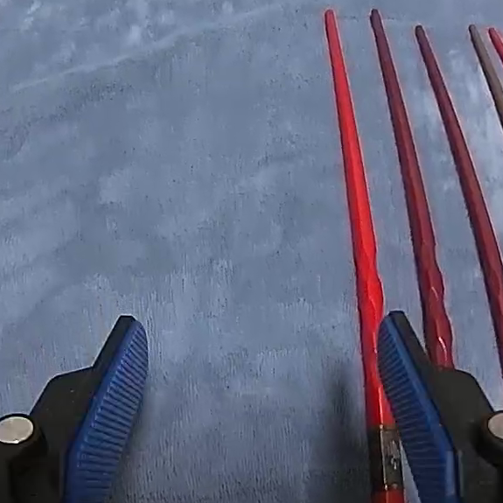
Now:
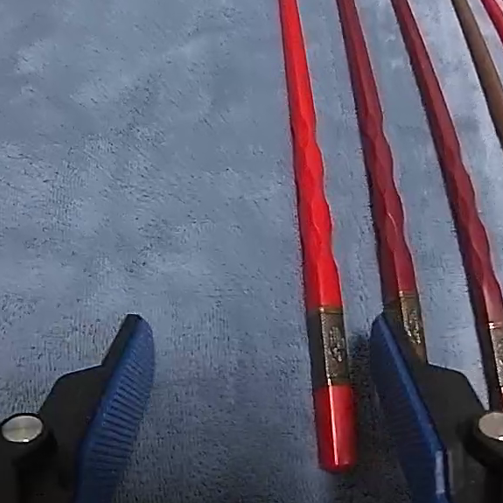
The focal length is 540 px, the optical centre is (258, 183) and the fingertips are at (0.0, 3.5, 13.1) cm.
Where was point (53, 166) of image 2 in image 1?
[142, 298]
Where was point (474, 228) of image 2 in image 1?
out of view
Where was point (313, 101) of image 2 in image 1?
[373, 228]
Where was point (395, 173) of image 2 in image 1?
[446, 296]
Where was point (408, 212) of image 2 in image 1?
[456, 332]
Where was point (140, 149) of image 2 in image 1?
[220, 281]
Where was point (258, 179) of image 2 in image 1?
[326, 309]
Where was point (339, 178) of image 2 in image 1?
[397, 304]
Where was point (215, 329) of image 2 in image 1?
[290, 444]
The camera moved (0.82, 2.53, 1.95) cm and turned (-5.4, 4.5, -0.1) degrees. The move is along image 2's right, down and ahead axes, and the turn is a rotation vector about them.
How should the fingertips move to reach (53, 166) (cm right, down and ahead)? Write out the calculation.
In image 1: (142, 298)
Lens distortion: noticeable, but triangulation still works here
With the camera's turn undone = (142, 298) rotated by (5.4, -4.5, 0.1) degrees = (99, 247)
Parallax in y = 247 - 166 = 81 px
Pixels from centre = 247 - 183 = 64 px
Depth = (focal length × move down - pixels from centre × move ahead) / parallax = (540 × 2.53 - 64 × 1.95) / 81 = (1366.2 - 124.8) / 81 = 1241.4 / 81 = 15.3 cm
Right of the camera ≈ -6.1 cm
Down from the camera ≈ -0.5 cm
From the fingertips = (right, down, depth) - fingertips = (-6.1, -0.5, 15.3) - (0.0, 3.5, 13.1) = (-6.1, -4.0, 2.2) cm
Between the fingers? no
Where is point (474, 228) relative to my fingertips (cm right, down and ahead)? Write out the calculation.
In image 1: out of view, so can't triangulate
Depth ≈ 15.0 cm
Right of the camera ≈ 6.4 cm
Down from the camera ≈ 1.3 cm
From the fingertips = (right, down, depth) - fingertips = (6.4, 1.3, 15.0) - (0.0, 3.5, 13.1) = (6.4, -2.2, 1.9) cm
Between the fingers? no
